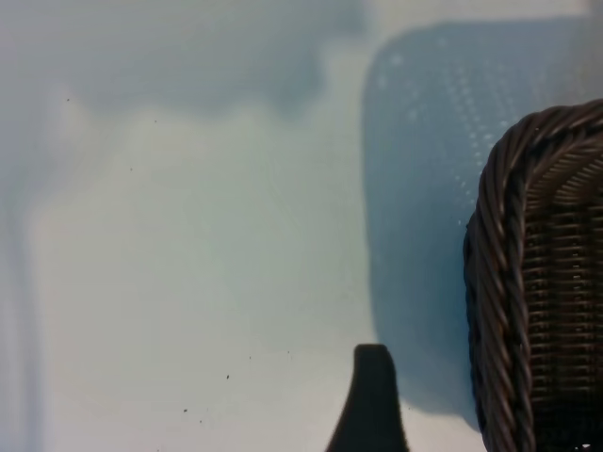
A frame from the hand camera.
Give me the depth of the surface at (x=149, y=61). Give it in cm.
15.3 centimeters

what is distance of the surface at (x=440, y=324) to the camera
Give it in cm.
17.0 centimeters

How far is the surface at (x=89, y=41) from me, looking through this camera? Give it in cm.
15.0 centimeters

What depth does the camera see the surface at (x=41, y=159) at? Give it in cm.
15.2 centimeters

Tell me the distance between the surface at (x=414, y=202) and the surface at (x=265, y=328). Give it in cm.
6.6 centimeters

